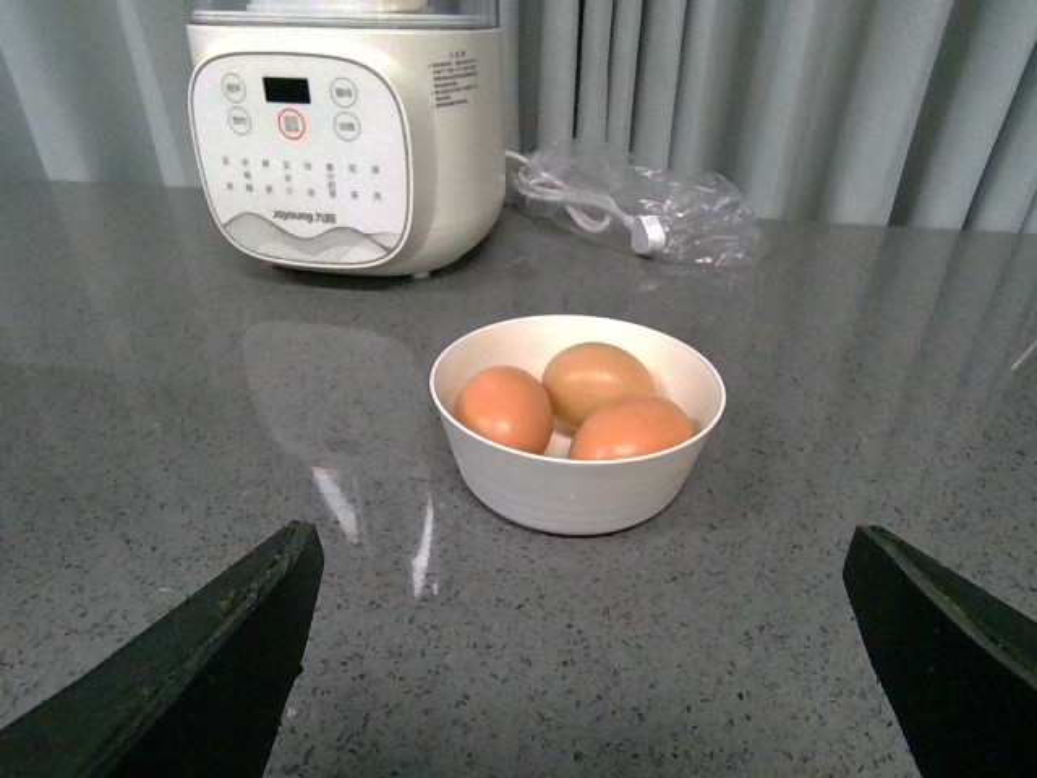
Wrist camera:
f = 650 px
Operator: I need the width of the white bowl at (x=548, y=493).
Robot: 10.5 cm
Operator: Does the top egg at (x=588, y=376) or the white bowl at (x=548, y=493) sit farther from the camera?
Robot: the top egg
